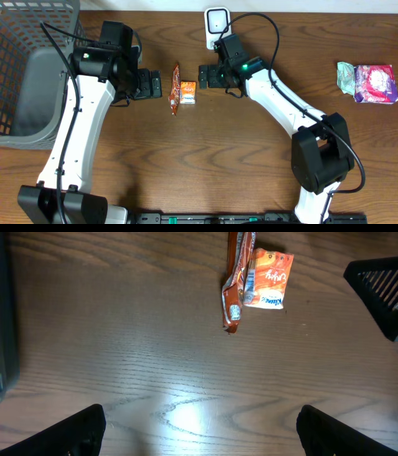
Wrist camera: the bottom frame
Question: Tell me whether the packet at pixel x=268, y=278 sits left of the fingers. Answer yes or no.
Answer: no

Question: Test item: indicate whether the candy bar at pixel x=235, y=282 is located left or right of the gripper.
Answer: right

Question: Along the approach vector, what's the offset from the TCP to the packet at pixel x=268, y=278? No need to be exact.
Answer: roughly 20 centimeters

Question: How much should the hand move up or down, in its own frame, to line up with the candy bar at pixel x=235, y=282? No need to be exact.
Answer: 3 centimeters up

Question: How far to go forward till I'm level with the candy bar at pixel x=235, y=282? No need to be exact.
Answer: roughly 19 centimeters

